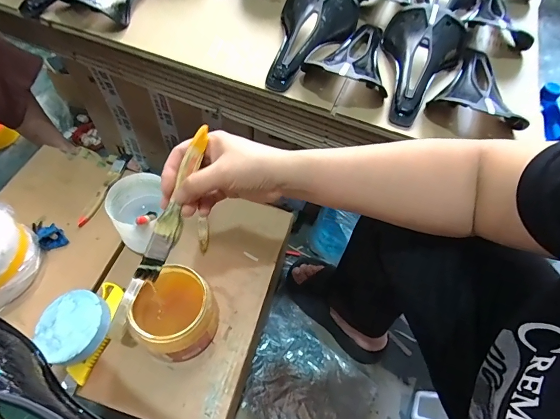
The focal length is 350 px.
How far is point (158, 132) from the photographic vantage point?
2.744ft

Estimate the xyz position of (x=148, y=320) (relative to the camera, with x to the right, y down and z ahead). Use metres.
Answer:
(-0.171, 0.144, 0.460)

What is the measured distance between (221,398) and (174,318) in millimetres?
129

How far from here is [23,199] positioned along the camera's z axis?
598mm

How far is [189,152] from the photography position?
0.341 m

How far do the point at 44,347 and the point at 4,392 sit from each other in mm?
276

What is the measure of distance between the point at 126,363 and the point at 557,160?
0.528m

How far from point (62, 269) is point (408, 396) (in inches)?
26.45

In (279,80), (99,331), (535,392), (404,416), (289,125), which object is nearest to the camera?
(535,392)

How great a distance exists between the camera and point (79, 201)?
0.602 metres

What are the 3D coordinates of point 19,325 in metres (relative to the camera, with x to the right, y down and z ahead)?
(-0.365, 0.162, 0.497)

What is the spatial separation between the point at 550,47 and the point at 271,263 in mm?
1541

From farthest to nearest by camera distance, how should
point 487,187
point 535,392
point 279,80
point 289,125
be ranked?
1. point 289,125
2. point 279,80
3. point 487,187
4. point 535,392

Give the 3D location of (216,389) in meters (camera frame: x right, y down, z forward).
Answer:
(-0.085, 0.242, 0.475)

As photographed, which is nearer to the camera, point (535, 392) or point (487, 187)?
point (535, 392)

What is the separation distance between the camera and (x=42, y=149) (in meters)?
0.664

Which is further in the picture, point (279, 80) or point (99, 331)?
point (279, 80)

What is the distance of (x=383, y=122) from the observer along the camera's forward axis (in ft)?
1.636

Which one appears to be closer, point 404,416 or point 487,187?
point 487,187

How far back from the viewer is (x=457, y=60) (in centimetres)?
59.3

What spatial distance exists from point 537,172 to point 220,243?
1.469 ft

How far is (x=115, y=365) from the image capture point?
0.478m

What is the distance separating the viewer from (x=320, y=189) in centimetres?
35.4
